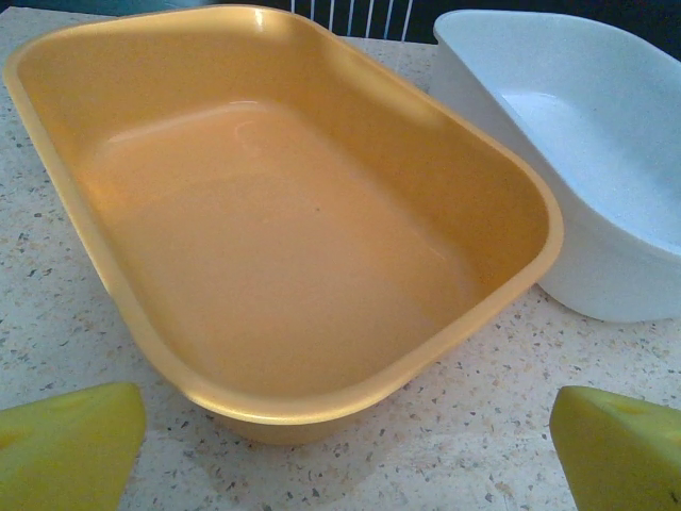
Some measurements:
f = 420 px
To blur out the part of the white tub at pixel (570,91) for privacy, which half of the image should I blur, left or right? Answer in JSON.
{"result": "right"}
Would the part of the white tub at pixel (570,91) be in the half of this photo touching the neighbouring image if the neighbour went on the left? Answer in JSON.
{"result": "no"}
